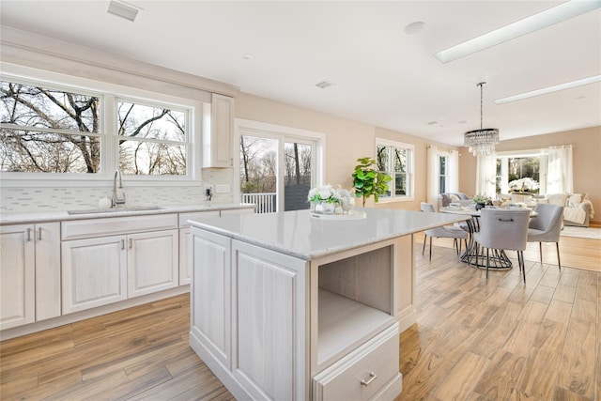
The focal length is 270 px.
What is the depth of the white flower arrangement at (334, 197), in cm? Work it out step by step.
Endpoints: (307, 199), (354, 199)
True size ≈ 36.0 cm
Size in pixels = 354 − 307 = 47 px
Depth = focal length × true size / size in pixels = 270 × 36.0 / 47 = 206.8 cm
